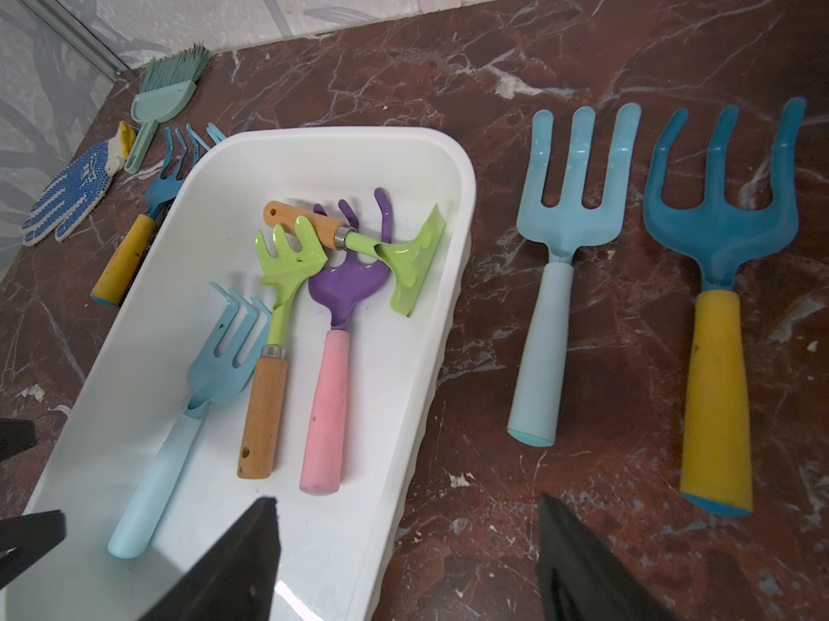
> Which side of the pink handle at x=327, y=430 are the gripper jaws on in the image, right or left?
right
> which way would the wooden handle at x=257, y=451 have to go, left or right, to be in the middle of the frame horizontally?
right
